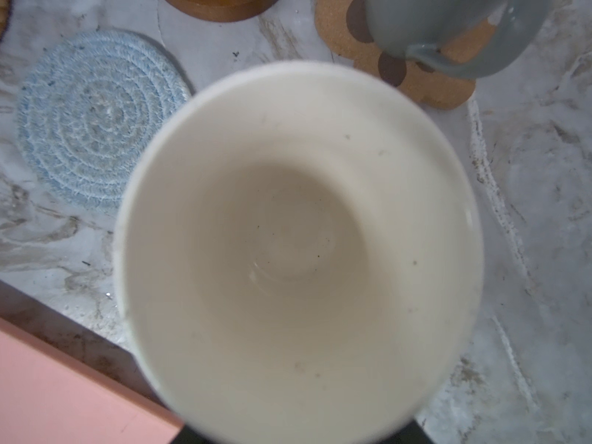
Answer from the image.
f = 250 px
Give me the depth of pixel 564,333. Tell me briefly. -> Somewhere near 17.3 centimetres.
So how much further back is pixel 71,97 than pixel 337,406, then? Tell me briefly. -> Estimated 9.2 centimetres.
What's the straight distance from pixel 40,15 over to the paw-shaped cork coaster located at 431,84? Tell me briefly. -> About 25.5 centimetres apart.
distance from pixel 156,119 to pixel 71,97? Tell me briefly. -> Just about 5.1 centimetres.
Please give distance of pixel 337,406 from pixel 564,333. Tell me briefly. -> It's about 21.4 centimetres.
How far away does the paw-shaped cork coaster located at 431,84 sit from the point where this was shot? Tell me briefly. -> It's 16.5 centimetres away.
